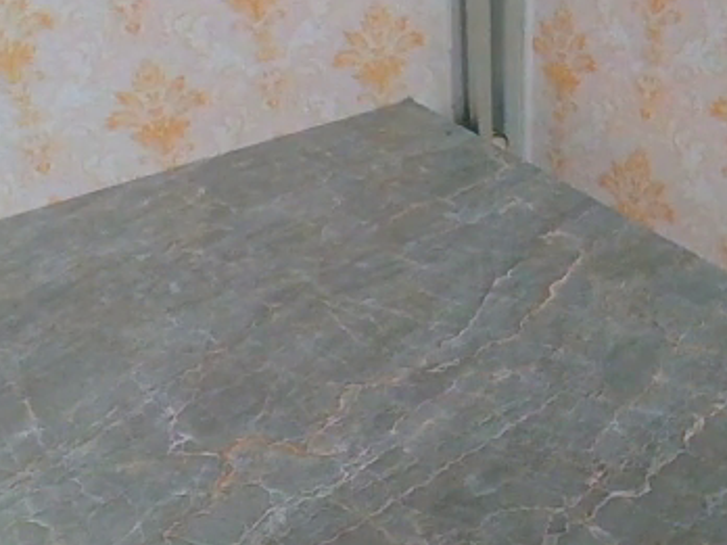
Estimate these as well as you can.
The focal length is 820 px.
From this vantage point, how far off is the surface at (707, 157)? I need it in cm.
41.1 centimeters

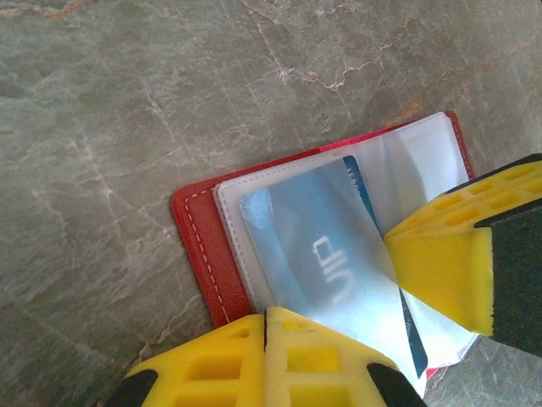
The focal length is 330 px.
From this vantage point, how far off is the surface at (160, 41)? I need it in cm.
9.5 centimeters

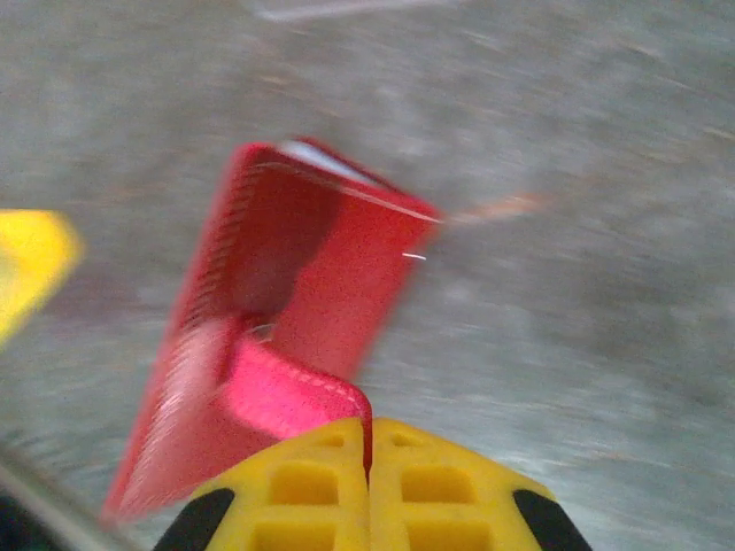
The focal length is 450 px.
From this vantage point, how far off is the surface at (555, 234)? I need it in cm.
14.4 centimeters

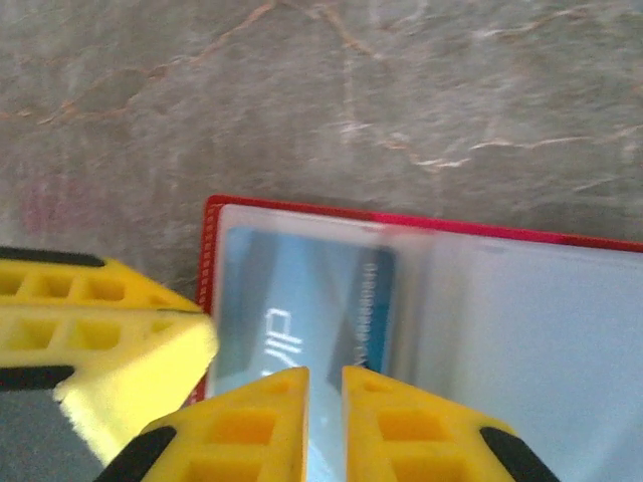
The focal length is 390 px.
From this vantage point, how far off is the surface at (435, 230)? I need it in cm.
9.7 centimeters

